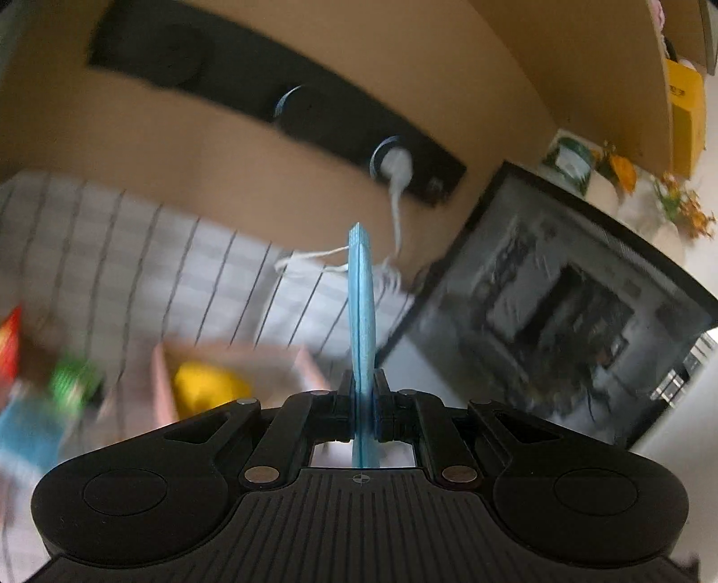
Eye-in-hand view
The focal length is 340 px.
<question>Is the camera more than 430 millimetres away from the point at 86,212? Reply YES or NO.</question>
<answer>NO</answer>
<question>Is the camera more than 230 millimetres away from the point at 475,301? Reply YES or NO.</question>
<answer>YES</answer>
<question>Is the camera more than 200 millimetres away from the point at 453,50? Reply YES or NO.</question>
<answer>YES</answer>
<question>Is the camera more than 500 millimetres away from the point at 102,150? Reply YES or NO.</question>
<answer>NO</answer>
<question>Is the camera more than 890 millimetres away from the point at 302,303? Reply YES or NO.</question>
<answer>NO</answer>
